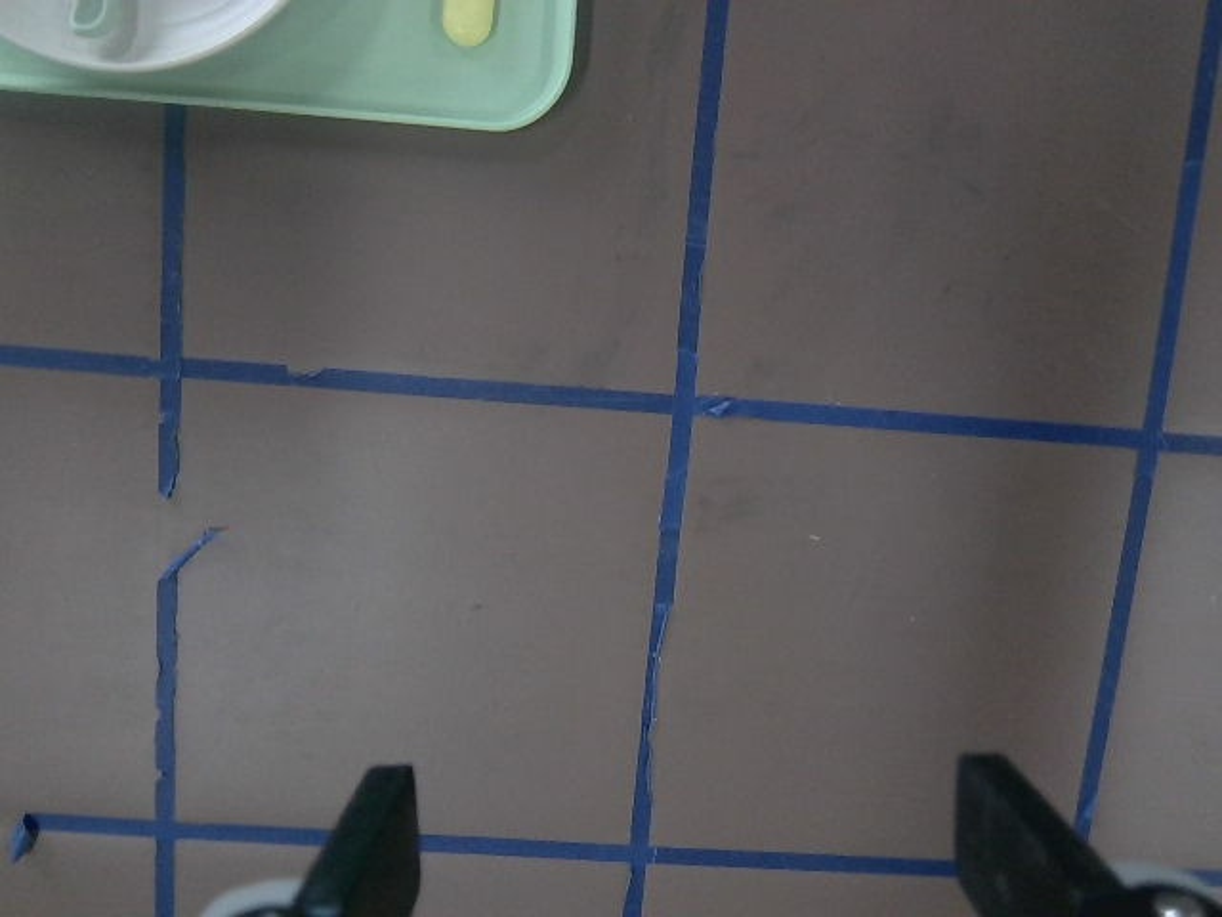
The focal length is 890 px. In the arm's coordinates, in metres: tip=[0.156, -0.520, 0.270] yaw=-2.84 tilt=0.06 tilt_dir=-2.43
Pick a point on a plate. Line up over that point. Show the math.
Plate: at (121, 37)
Going straight down, the gripper lands at: (614, 532)
Gap right in the image ≈ -0.216 m
Gap up in the image ≈ 0.233 m
Image right, in the arm's axes = (cos(yaw), sin(yaw)) = (cos(-2.84), sin(-2.84)) = (-0.955, -0.297)
Image up, in the arm's axes = (-sin(yaw), cos(yaw)) = (0.297, -0.955)
Move = gap right * image right + gap up * image up = -0.216 * (-0.955, -0.297) + 0.233 * (0.297, -0.955) = (0.275, -0.158) m
New position = tip + move = (0.156, -0.520) + (0.275, -0.158) = (0.431, -0.678) m
Length of the move = sqrt(0.275^2 + (-0.158)^2) = 0.317 m
Lined up before moving (within 0.02 m)? 0.317 >= 0.02, so no
